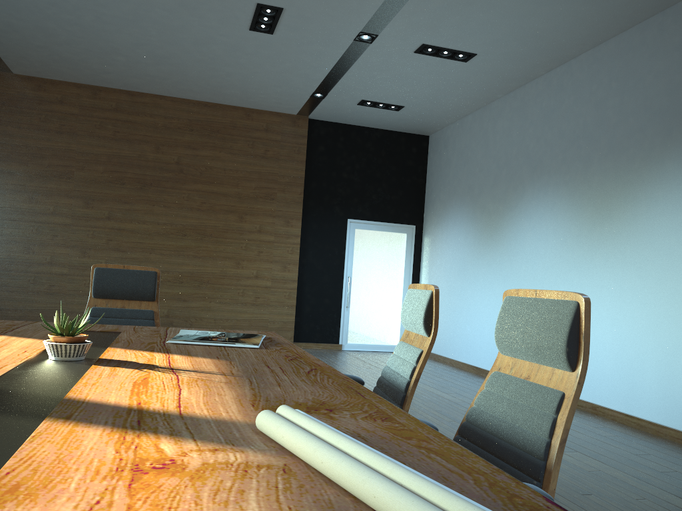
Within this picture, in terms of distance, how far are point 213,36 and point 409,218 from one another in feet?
15.2

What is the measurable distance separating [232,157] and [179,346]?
23.2ft

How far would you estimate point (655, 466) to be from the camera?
4.03m

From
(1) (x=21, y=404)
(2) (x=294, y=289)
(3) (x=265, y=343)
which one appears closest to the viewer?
(1) (x=21, y=404)

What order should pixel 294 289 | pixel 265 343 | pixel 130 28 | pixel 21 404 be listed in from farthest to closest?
1. pixel 294 289
2. pixel 130 28
3. pixel 265 343
4. pixel 21 404

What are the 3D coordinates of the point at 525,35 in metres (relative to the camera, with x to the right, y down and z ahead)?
(1.85, -2.49, 5.93)

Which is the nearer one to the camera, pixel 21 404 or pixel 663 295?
pixel 21 404

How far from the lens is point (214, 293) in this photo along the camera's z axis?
29.6ft

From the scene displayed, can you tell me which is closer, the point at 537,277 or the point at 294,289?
the point at 537,277

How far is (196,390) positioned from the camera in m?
1.54

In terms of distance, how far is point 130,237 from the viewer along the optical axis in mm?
8691

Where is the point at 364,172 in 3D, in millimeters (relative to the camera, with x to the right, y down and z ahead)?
(391, -1822, 9754)

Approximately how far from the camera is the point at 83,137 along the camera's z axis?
27.9 ft

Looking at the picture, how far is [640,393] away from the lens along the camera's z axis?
5205 mm

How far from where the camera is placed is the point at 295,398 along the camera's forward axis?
1.52 m

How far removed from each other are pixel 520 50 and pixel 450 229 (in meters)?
3.22

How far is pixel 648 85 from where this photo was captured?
211 inches

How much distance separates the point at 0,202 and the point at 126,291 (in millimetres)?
5942

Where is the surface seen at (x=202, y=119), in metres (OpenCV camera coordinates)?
(-2.10, -2.48, 8.94)

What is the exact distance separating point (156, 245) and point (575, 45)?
6.13m

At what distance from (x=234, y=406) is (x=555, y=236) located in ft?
19.1

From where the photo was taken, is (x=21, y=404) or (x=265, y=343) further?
(x=265, y=343)

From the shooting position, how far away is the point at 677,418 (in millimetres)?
4816
